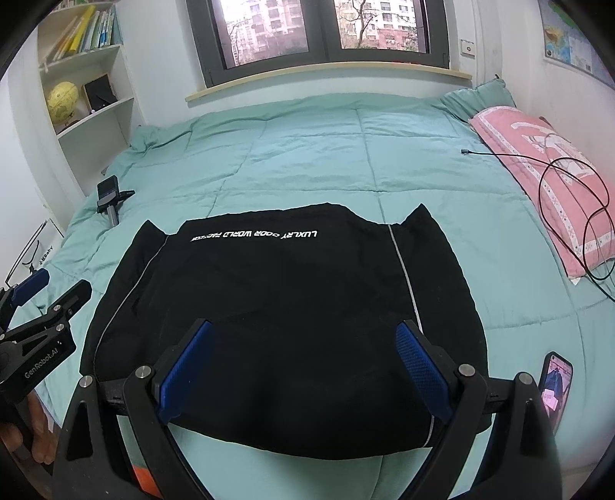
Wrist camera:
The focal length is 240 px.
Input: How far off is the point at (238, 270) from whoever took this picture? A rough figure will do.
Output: 26 cm.
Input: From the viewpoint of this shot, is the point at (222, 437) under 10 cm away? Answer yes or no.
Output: No
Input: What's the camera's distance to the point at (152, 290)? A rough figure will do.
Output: The point at (152, 290) sits about 28 cm away.
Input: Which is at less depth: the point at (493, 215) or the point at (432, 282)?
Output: The point at (432, 282) is closer.
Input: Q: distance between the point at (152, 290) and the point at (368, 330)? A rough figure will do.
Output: Approximately 29 cm.
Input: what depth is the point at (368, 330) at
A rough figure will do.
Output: Looks like 22 cm.
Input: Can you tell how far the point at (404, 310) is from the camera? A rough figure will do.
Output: The point at (404, 310) sits about 23 cm away.
